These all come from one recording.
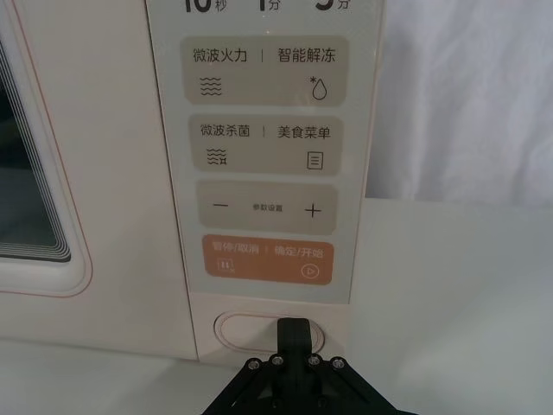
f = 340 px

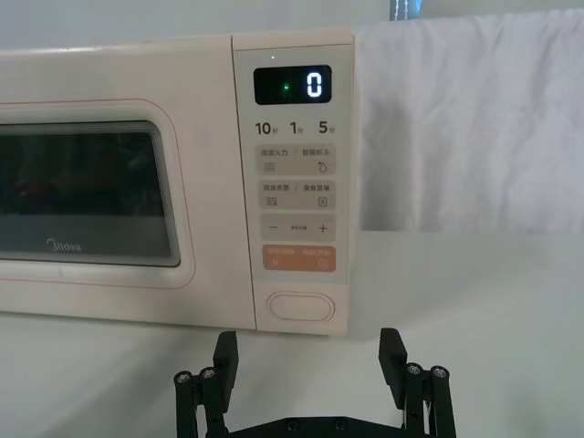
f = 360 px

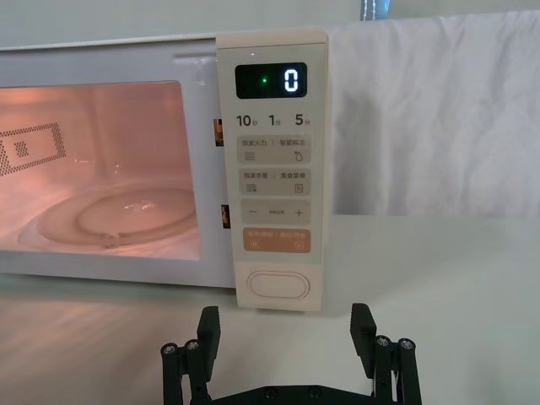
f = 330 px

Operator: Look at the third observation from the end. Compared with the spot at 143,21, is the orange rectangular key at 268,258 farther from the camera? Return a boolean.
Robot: True
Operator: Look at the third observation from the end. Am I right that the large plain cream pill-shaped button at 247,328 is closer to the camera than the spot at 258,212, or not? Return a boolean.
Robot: False
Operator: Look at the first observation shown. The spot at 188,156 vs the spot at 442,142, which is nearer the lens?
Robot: spot at 188,156
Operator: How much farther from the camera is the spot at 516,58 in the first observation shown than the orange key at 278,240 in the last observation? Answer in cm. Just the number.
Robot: 12.8
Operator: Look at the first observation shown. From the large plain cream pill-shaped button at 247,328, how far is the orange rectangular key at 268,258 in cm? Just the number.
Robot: 4.7
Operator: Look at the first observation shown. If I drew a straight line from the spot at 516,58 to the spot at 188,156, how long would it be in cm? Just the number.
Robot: 46.8
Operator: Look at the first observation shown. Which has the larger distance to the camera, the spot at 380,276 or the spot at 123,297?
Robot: spot at 380,276
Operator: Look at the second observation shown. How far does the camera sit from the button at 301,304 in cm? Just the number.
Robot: 30.7
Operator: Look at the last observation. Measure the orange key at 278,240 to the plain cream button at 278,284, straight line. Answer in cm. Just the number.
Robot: 4.6
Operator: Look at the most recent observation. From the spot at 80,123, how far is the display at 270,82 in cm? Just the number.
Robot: 44.6
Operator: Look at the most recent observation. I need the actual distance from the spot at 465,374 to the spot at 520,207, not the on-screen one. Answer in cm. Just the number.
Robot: 47.3
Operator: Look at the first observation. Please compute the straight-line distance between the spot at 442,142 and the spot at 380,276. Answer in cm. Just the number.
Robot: 28.4
